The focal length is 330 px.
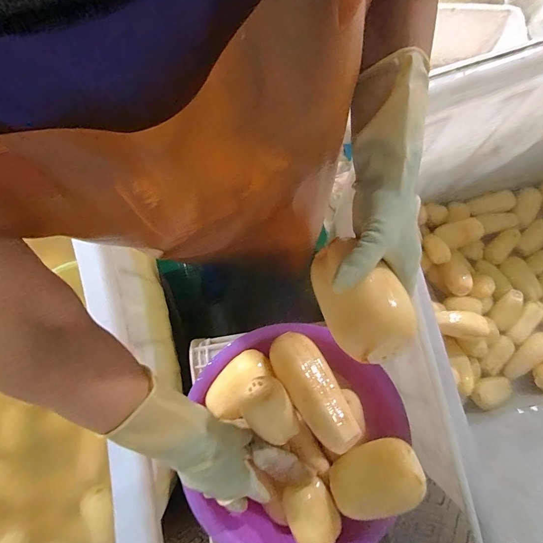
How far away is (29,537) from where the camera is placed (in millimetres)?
718

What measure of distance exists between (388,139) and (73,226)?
0.27m

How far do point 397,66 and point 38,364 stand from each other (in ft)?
1.28

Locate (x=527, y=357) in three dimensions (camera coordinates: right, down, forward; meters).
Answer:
(0.763, 0.255, 0.990)

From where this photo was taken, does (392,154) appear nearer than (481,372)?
Yes

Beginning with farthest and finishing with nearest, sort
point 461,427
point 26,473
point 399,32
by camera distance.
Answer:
point 26,473 > point 461,427 > point 399,32

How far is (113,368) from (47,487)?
0.70 meters

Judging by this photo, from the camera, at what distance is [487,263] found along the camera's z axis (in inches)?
41.34

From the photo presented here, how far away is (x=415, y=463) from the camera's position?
454 millimetres

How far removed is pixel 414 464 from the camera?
1.477ft

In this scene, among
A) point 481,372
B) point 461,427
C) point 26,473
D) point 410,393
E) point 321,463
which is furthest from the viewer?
point 481,372

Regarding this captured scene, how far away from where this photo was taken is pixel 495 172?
0.99 meters

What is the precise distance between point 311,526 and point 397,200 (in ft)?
1.50

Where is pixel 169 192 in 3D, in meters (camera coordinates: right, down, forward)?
(-0.062, -0.048, 0.202)

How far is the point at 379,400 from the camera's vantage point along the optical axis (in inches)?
20.62

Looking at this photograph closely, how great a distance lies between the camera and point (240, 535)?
19.55 inches

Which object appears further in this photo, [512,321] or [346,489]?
[512,321]

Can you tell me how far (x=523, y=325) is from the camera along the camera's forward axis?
101.1 cm

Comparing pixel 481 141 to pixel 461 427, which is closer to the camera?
pixel 461 427

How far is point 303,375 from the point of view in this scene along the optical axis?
466 millimetres

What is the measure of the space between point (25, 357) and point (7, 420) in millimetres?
727

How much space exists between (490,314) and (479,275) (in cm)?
13.2

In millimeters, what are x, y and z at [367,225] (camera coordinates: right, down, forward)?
(86, -42, 302)
